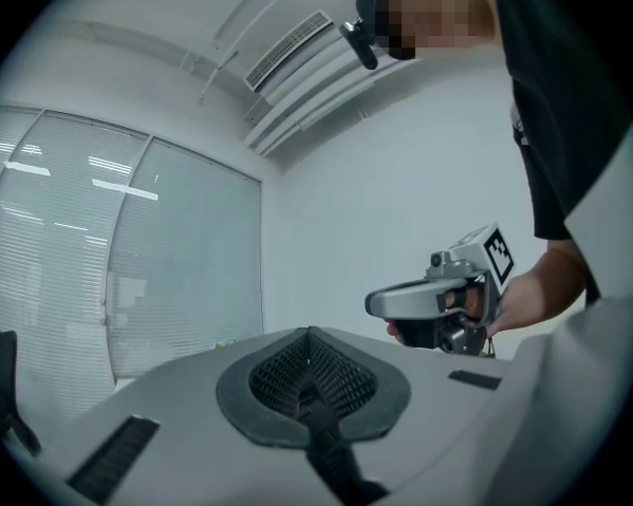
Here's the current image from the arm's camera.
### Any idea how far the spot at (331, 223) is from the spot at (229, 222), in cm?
Around 83.4 centimetres

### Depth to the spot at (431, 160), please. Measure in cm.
Around 90.7 centimetres

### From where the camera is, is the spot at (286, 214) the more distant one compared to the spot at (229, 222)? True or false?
True

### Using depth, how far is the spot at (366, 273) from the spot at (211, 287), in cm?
Around 107.5 centimetres

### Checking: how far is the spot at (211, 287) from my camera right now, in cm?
Around 98.1 centimetres

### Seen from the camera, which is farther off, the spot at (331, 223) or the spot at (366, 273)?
The spot at (331, 223)

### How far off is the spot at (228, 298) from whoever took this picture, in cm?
Around 106.0 centimetres

